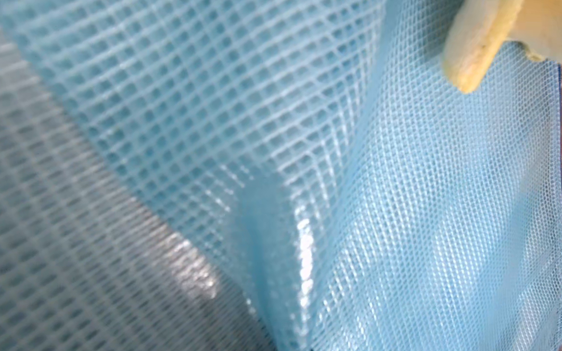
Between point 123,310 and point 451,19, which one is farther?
point 451,19

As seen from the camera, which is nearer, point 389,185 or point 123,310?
point 123,310

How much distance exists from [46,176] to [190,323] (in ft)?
0.141

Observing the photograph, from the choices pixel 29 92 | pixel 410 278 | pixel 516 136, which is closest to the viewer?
pixel 29 92

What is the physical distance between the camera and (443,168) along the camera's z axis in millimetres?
120

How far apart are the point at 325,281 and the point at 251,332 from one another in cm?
2.5

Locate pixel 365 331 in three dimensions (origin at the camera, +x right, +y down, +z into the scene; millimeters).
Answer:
(30, 51, 112)

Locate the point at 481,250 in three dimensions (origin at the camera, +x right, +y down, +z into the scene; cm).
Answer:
(9.6, 3.4, 15.0)

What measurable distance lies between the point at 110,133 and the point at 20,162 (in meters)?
0.014

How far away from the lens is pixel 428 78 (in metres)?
0.104

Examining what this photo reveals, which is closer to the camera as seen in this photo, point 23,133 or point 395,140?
point 23,133

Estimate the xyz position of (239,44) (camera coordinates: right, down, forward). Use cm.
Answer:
(-0.8, -2.3, 6.2)

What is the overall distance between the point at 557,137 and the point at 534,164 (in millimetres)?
32

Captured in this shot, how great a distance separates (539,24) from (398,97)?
0.043 m

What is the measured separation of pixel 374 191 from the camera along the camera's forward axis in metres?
0.101

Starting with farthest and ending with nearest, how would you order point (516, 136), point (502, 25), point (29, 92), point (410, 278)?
1. point (516, 136)
2. point (410, 278)
3. point (502, 25)
4. point (29, 92)

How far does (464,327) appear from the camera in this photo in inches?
5.99

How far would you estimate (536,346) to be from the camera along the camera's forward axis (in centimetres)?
22.7

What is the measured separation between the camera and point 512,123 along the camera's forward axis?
0.147 m

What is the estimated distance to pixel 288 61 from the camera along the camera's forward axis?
0.065 metres

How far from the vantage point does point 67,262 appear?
0.197 feet

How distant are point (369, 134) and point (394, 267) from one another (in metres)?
0.050

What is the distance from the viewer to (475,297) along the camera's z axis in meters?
0.154
